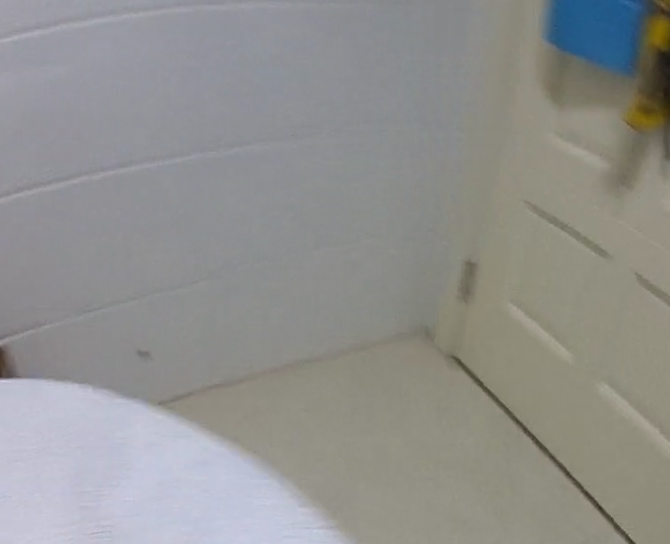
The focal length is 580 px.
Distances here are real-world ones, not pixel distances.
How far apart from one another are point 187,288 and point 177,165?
20.6 centimetres

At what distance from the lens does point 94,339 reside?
948 mm

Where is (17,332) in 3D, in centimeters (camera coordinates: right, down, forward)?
(-54.8, 7.6, 90.6)

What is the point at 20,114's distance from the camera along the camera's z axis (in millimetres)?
795

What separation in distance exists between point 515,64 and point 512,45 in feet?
0.11

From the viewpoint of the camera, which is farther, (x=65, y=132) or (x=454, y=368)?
(x=454, y=368)

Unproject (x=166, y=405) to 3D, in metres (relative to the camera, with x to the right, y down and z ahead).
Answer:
(-0.312, 0.233, 1.028)

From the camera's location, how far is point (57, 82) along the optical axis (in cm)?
79.5

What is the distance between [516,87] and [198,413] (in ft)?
2.68

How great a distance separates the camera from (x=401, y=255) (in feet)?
3.40

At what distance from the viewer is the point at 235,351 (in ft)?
3.36

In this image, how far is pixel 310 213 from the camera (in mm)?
969

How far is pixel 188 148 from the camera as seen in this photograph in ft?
2.90

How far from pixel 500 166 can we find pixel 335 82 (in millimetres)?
334

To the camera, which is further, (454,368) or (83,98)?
(454,368)

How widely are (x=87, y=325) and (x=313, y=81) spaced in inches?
21.21

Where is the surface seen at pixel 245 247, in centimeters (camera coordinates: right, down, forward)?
(-14.7, -4.3, 96.4)

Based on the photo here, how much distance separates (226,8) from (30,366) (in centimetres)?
66.6

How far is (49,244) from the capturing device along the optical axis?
0.88 meters

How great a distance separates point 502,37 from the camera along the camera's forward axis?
927mm
